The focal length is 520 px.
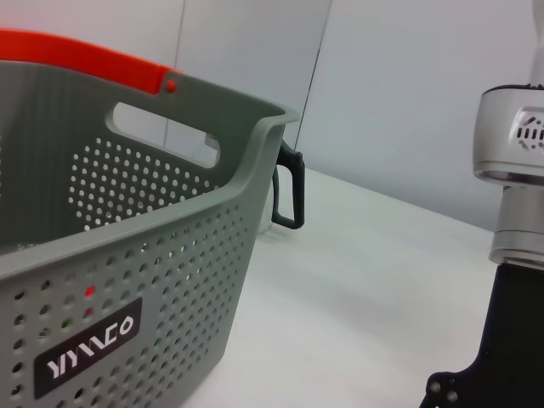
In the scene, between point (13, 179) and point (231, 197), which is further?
point (13, 179)

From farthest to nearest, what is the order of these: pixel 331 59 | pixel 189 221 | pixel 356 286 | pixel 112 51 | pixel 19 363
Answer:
pixel 331 59
pixel 356 286
pixel 112 51
pixel 189 221
pixel 19 363

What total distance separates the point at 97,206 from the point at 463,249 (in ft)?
1.714

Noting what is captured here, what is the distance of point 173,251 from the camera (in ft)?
0.825

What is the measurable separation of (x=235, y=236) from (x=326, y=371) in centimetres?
16.1

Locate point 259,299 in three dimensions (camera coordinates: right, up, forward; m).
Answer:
(-0.006, -0.088, 0.491)

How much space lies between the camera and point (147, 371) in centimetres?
27.1

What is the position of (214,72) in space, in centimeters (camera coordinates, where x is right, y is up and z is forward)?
(-6.9, 18.0, 69.1)

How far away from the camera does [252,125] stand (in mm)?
369

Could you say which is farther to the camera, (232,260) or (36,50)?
(36,50)

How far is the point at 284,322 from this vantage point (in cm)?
46.4

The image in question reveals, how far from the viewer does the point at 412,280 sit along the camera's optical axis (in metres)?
0.608

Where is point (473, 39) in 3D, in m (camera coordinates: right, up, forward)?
(0.333, 0.271, 0.843)

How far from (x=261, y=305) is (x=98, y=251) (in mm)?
299

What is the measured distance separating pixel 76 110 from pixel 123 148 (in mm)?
53

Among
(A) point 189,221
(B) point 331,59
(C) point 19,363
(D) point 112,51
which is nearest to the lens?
(C) point 19,363

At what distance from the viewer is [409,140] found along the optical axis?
3.022ft

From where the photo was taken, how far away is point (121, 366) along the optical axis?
247mm

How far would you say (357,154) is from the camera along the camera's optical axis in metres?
0.963

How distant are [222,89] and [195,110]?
0.093 ft

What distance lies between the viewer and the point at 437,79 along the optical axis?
87.8 centimetres

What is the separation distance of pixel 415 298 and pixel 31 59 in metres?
0.439
